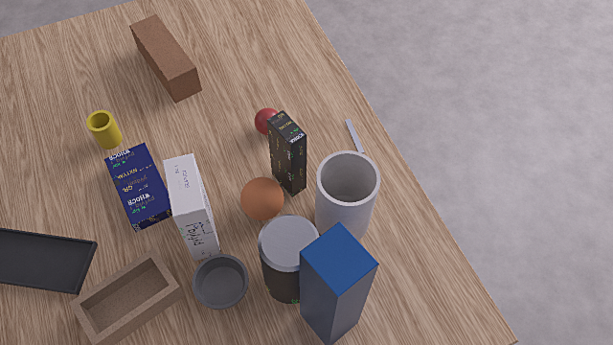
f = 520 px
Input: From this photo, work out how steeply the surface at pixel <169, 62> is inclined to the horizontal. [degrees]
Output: Roughly 0°
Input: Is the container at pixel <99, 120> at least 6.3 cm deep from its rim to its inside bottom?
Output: No
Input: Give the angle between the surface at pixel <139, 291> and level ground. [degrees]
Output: Roughly 0°
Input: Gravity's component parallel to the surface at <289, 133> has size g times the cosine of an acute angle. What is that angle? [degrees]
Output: Roughly 89°
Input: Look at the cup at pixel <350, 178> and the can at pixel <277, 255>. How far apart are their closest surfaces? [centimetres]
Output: Roughly 3.6 cm
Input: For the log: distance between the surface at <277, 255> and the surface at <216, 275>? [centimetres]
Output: Roughly 14.3 cm
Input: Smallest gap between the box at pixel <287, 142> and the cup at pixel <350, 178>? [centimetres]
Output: Roughly 3.0 cm
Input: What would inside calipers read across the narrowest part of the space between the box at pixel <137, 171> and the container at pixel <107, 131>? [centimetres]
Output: Roughly 2.6 cm
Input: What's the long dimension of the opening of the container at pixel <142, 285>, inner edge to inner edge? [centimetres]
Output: Roughly 9.3 cm
